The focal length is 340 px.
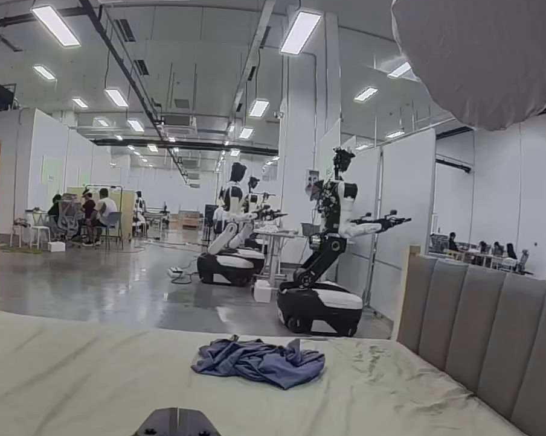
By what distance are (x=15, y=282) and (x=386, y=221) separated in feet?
12.70

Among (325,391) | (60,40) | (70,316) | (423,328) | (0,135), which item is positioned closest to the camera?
(325,391)

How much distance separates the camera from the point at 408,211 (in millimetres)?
3116

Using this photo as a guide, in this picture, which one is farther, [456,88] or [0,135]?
[0,135]

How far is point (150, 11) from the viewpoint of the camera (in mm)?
6182

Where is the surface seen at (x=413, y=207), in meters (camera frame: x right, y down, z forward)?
(1.281, -0.123, 3.028)

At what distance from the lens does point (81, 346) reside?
82.5cm

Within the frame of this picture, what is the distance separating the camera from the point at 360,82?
8645 mm

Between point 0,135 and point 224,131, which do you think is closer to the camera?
point 0,135

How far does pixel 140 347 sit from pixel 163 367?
14.8 centimetres

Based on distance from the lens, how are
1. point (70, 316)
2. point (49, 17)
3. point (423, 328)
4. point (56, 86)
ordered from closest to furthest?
point (423, 328), point (70, 316), point (49, 17), point (56, 86)

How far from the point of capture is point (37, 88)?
7.03 meters

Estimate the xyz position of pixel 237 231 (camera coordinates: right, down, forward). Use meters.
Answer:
(-0.459, 0.180, 4.510)

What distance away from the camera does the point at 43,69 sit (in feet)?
22.95

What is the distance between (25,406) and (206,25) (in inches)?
309.88

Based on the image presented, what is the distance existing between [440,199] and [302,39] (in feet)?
25.03

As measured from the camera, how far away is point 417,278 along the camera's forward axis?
1.23 m

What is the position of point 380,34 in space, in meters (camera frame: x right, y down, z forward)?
(2.533, -3.993, 6.855)

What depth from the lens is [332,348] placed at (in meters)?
1.14

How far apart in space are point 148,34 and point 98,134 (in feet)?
9.04

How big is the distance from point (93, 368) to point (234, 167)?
3.91 m

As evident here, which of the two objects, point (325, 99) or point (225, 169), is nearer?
point (325, 99)

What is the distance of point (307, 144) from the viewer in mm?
6617
